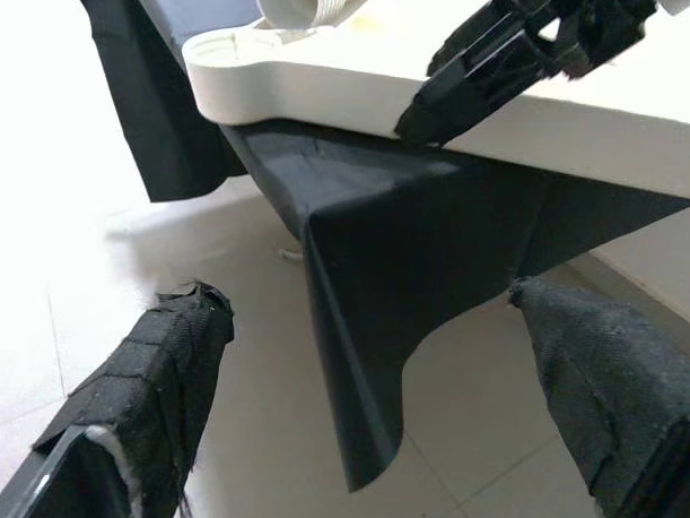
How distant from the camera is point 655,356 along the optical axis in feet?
0.220

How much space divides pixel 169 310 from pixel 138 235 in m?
1.201

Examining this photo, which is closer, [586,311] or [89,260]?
[586,311]

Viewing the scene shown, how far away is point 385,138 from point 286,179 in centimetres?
6.3

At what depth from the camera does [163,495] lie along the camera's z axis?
0.071 metres

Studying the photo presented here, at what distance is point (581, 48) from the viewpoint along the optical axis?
6.62 inches

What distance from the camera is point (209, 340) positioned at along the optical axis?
0.290 ft

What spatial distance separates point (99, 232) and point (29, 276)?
0.624 feet

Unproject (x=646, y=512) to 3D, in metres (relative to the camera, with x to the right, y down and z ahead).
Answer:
(0.043, 0.036, 0.065)

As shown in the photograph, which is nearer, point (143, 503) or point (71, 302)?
point (143, 503)

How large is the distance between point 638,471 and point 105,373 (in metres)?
0.078

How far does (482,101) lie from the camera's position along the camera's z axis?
0.201 m

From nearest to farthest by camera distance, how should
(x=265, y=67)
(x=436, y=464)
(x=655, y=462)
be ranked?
(x=655, y=462), (x=265, y=67), (x=436, y=464)

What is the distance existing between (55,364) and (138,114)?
52.3 cm

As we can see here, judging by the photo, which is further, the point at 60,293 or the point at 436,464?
the point at 60,293

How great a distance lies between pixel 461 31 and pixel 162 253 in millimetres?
1060

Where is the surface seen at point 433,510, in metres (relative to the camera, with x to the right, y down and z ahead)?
(0.144, 0.414, 0.749)

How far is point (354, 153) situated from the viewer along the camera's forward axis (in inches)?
10.25

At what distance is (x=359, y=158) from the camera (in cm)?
25.6

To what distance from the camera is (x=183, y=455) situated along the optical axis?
76 mm

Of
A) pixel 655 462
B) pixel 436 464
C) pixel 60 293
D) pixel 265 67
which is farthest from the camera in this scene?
pixel 60 293

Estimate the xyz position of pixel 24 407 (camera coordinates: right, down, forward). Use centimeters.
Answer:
(-59.6, 27.6, 83.9)

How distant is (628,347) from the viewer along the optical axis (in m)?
0.070
